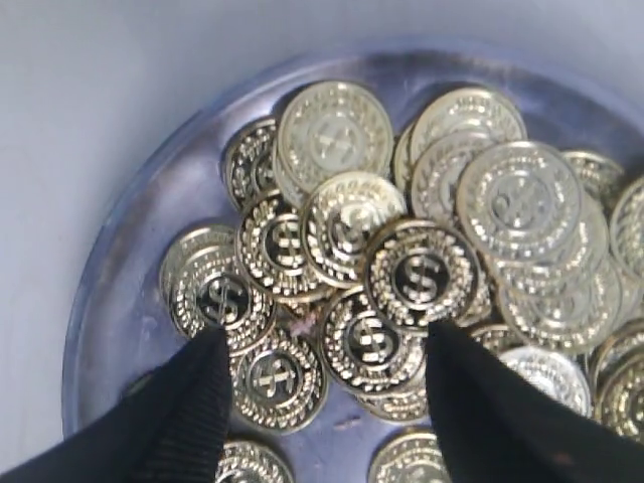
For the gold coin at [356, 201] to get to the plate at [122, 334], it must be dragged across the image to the left.
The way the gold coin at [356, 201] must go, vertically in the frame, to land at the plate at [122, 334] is down.
